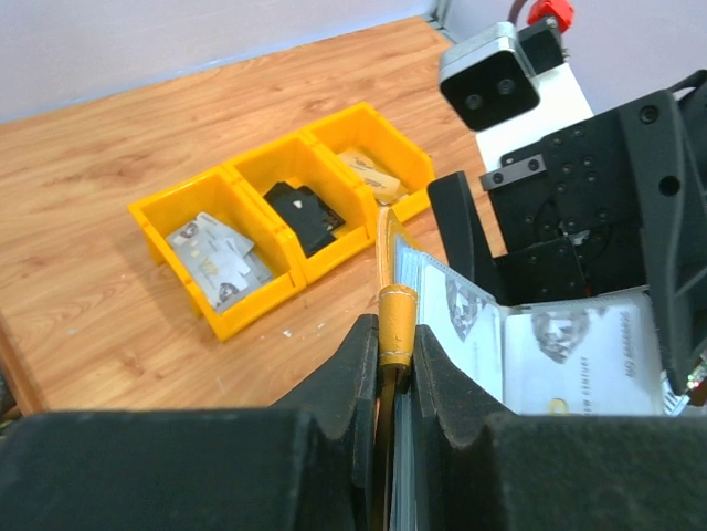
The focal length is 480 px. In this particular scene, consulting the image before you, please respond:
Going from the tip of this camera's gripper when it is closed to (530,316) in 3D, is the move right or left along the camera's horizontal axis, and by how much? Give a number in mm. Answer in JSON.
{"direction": "right", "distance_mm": 58}

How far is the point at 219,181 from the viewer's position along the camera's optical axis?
0.608 metres

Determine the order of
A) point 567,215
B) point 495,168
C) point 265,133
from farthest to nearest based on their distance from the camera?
1. point 265,133
2. point 495,168
3. point 567,215

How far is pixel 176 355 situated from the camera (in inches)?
21.73

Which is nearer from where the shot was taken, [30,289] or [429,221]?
[30,289]

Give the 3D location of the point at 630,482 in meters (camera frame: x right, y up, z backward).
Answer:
(0.018, -0.014, -0.030)

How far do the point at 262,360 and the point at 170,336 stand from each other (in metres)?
0.107

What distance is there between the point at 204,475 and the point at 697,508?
33 mm

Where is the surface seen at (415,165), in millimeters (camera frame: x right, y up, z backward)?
(91, 143, -681)

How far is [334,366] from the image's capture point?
0.337 ft

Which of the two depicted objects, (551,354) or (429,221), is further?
(429,221)

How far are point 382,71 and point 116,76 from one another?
437 mm

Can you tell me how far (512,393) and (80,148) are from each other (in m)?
0.707

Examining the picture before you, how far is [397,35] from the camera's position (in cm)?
95.8

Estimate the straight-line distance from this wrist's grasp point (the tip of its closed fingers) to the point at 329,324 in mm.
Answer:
451

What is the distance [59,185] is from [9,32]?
0.189 meters

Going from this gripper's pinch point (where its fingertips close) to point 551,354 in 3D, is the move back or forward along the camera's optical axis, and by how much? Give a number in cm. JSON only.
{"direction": "forward", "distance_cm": 3.1}

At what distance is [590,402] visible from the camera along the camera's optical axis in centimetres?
16.6

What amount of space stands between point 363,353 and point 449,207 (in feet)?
0.479

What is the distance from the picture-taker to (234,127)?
29.80 inches

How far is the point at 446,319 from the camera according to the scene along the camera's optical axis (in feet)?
0.539

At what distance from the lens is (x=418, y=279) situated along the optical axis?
6.22 inches

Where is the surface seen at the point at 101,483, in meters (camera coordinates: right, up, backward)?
(-0.017, -0.015, -0.033)

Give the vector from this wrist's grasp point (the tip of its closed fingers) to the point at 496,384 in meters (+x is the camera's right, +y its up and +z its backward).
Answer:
(0.041, -0.026, -0.031)

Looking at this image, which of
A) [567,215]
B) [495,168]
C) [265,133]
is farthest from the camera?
[265,133]

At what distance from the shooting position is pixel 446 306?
0.166m
